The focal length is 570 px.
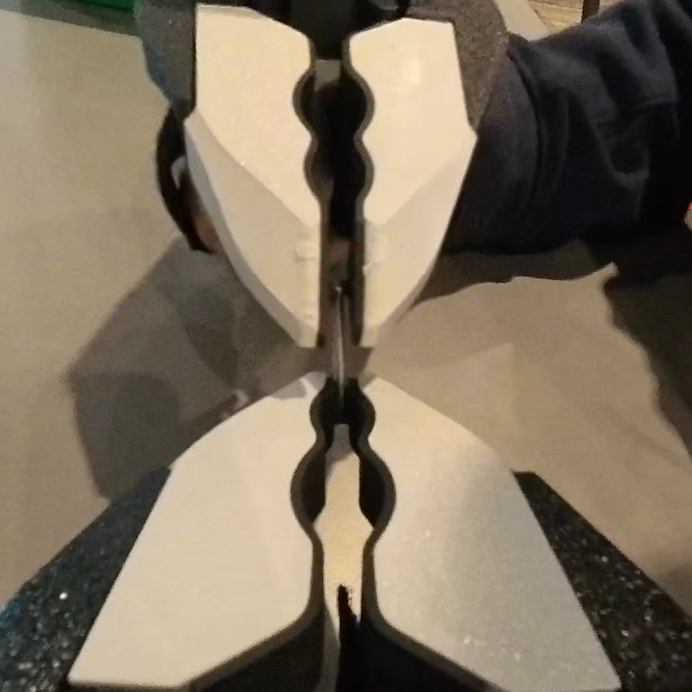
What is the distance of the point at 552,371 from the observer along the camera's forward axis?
0.810 feet

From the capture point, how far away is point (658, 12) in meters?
0.296

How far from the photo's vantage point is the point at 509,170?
0.268m

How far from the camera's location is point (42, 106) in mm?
326

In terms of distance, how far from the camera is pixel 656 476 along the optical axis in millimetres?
215

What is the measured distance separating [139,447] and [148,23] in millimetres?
118

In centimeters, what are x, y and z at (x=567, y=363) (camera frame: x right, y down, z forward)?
(9.7, 1.0, 25.2)

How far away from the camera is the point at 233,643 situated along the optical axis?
0.064m

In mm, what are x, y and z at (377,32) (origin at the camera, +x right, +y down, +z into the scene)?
(8, -75, 152)

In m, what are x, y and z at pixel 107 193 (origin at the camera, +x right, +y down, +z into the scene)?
(-0.114, -0.069, 0.281)

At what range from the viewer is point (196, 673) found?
0.060 metres

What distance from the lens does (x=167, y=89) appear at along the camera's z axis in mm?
134

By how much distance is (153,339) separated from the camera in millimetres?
221
